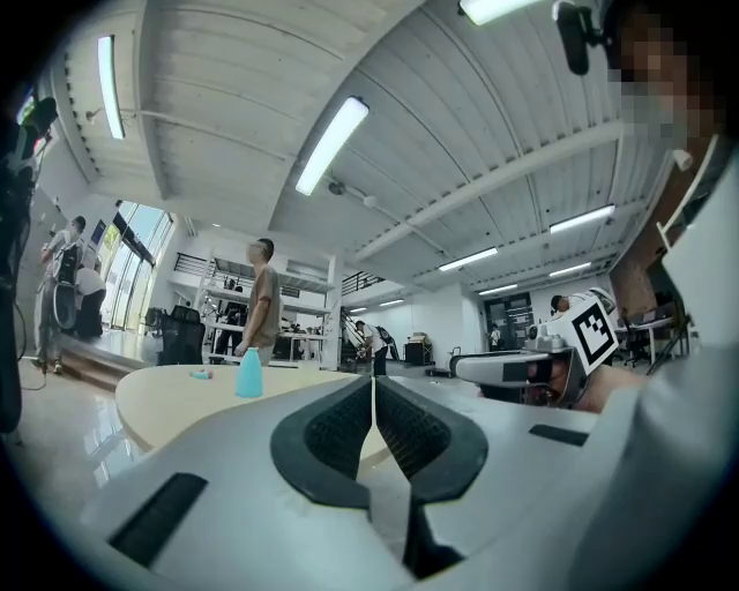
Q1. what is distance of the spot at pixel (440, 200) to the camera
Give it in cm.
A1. Approximately 224.0 cm.

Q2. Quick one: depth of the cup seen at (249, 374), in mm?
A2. 405 mm or so.

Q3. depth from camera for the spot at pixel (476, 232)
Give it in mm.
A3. Depth: 2856 mm.

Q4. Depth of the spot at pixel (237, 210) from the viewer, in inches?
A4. Close to 93.2 in.

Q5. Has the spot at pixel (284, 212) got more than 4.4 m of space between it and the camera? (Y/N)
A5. N

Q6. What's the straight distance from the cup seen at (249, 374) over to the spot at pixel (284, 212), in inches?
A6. Best guess: 113.9 in.

